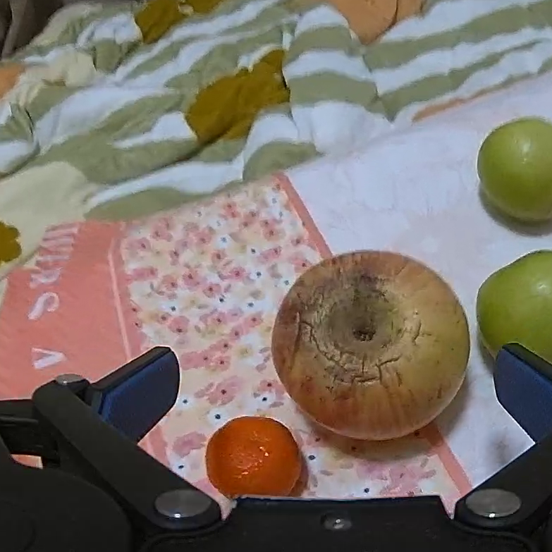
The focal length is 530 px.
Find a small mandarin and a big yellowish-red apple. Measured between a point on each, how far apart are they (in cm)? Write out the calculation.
Small mandarin: at (254, 454), depth: about 17.6 cm
Big yellowish-red apple: at (371, 343), depth: about 17.4 cm
Difference in the image plane: about 5.9 cm
Depth difference = 17.6 - 17.4 = 0.2 cm
Total distance = sqrt(difference in the image plane^2 + depth difference^2) = sqrt(5.9^2 + 0.2^2) = 5.9 cm
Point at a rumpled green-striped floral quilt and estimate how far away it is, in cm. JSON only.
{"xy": [126, 93], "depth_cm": 74.9}
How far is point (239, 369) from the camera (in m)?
0.233
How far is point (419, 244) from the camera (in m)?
0.274
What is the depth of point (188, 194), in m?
0.607
